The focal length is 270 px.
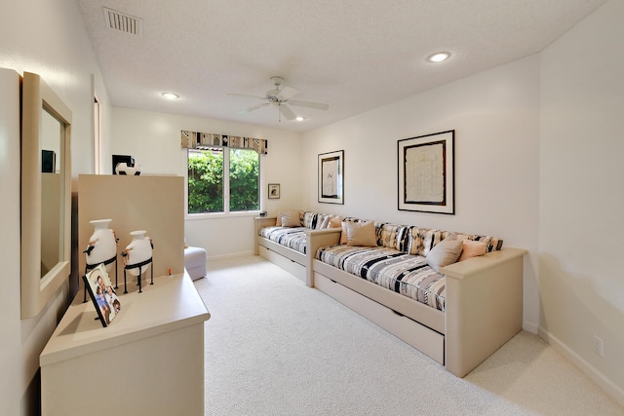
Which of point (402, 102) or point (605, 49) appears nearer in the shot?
point (605, 49)

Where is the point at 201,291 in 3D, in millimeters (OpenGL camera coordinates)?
(-1453, -1101, -3482)

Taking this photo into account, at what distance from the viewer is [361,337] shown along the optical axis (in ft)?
7.99

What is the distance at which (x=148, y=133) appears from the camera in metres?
4.35

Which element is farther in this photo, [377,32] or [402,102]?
[402,102]

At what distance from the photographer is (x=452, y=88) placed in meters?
3.13

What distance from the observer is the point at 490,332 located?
2180 mm

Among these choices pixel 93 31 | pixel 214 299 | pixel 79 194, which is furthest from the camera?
pixel 214 299

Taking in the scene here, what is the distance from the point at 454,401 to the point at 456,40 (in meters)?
2.76

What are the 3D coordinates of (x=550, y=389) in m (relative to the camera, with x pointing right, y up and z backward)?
(1.62, -1.23, -1.80)

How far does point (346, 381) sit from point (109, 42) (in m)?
3.37

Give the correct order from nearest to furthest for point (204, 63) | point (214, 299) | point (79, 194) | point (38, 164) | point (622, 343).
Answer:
point (38, 164) → point (79, 194) → point (622, 343) → point (204, 63) → point (214, 299)

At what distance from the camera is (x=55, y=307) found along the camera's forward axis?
1168 millimetres

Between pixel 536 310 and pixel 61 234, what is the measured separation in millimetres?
3588

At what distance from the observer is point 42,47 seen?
1.12 m

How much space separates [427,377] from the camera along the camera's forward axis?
192 cm

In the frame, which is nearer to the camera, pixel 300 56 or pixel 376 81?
pixel 300 56

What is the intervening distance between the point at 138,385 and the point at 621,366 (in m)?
2.79

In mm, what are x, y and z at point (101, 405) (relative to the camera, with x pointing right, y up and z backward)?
(-754, -711, -953)

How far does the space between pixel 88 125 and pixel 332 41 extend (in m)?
2.09

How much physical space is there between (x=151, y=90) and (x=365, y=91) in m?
2.77

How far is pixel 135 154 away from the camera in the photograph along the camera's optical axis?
13.9ft

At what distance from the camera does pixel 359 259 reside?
3051mm
